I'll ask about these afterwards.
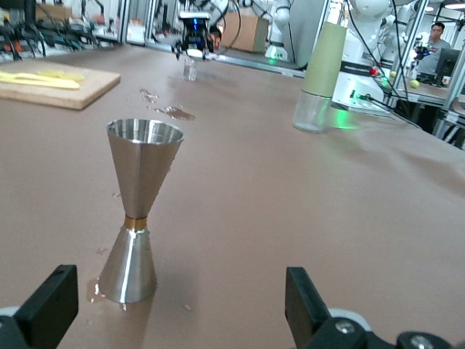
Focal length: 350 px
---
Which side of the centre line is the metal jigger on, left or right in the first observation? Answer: Left
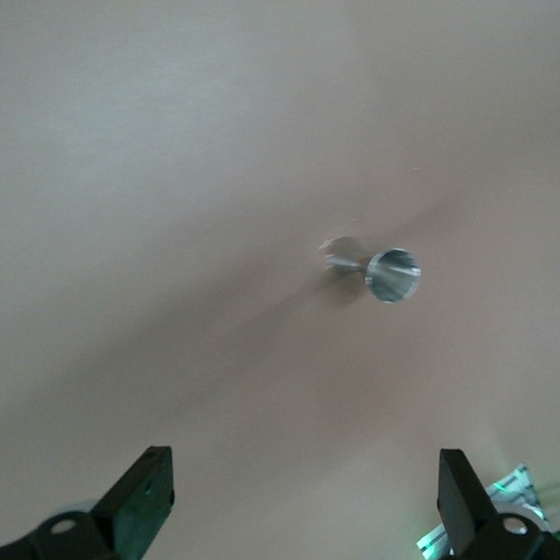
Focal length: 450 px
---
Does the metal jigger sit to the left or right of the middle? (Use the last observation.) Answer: Right
